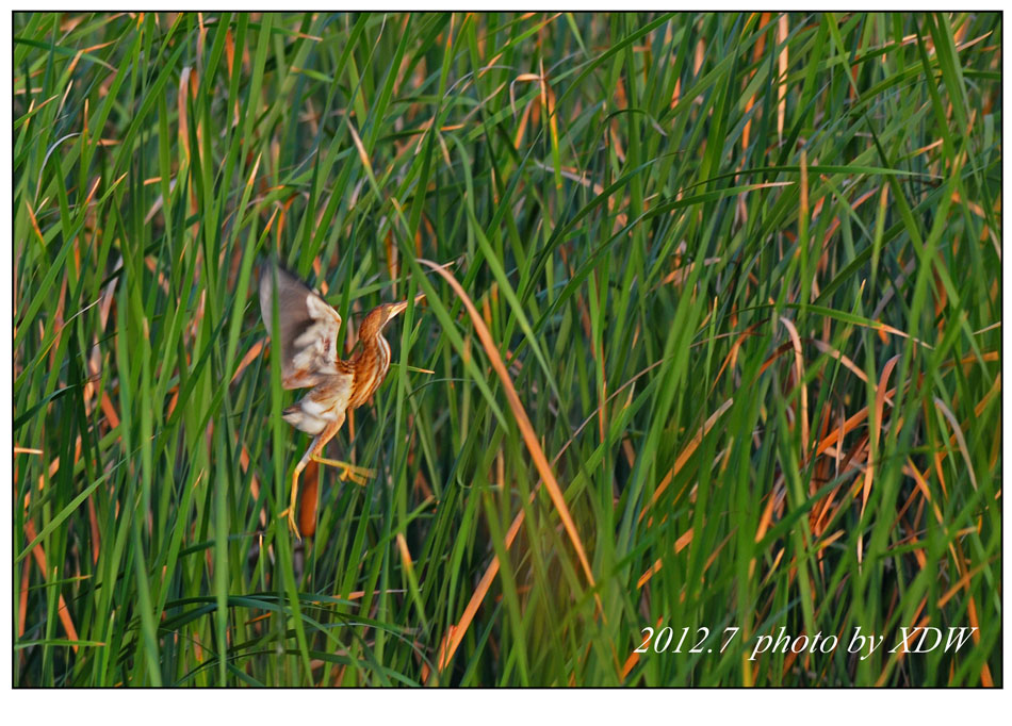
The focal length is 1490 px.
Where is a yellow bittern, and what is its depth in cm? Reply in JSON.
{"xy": [322, 364], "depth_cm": 166.9}
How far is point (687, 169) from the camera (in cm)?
174.0
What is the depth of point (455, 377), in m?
1.715
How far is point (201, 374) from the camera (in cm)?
168.3
